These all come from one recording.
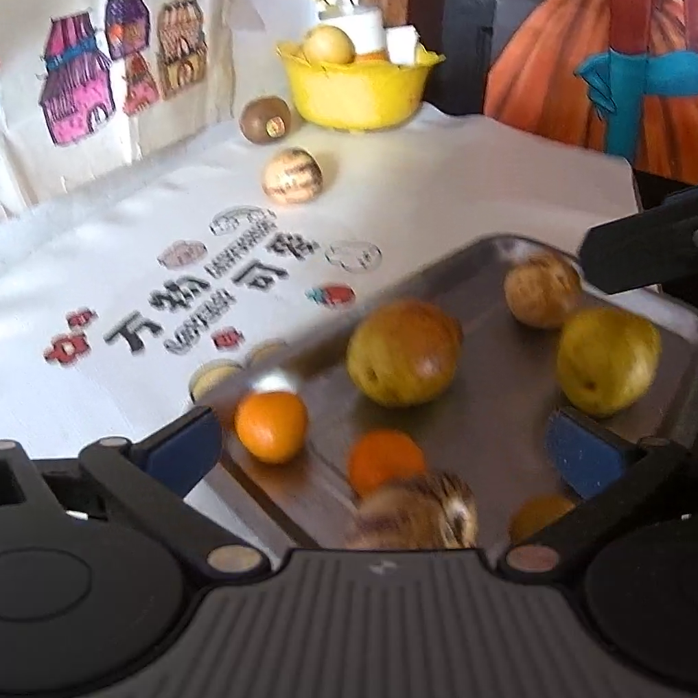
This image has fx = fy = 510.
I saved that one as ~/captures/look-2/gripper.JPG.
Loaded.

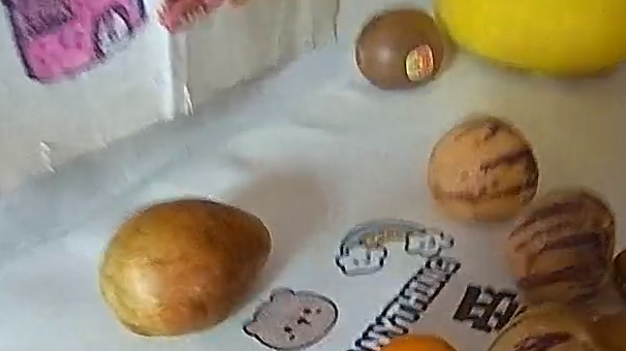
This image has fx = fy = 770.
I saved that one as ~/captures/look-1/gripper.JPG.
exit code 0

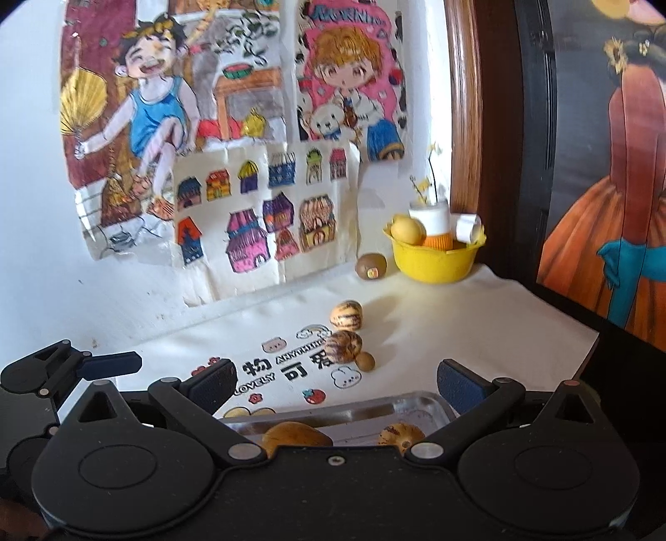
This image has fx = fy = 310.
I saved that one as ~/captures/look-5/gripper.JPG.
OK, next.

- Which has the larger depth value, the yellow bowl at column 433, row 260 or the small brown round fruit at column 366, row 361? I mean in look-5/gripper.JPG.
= yellow bowl
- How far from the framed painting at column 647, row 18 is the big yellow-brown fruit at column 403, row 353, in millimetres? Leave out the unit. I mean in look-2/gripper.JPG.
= 836
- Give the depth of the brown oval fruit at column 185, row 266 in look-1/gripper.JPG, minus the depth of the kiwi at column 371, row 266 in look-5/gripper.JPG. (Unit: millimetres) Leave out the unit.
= -355
